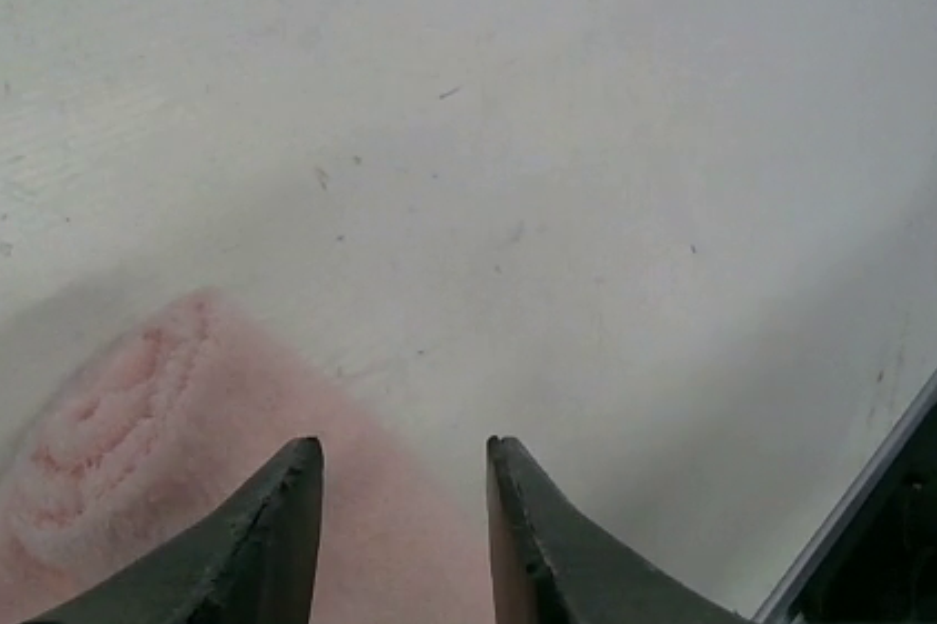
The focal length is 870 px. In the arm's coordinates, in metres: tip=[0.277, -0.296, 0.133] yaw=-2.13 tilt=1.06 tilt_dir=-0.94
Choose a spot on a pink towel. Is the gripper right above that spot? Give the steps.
Pink towel: pixel (160, 429)
Going straight down, the gripper lands at: (206, 424)
Error right in the image ≈ -0.011 m
Error up in the image ≈ -0.001 m
Image right, in the arm's axes = (cos(yaw), sin(yaw)) = (cos(-2.13), sin(-2.13)) = (-0.531, -0.848)
Image up, in the arm's axes = (-sin(yaw), cos(yaw)) = (0.848, -0.531)
Move = error right * image right + error up * image up = -0.011 * (-0.531, -0.848) + (-0.001) * (0.848, -0.531) = (0.005, 0.010) m
Target = tip + move = (0.277, -0.296) + (0.005, 0.010) = (0.282, -0.286) m
Distance to move = sqrt(0.005^2 + 0.010^2) = 0.011 m
Lined up (within 0.02 m)? 0.011 < 0.02, so yes
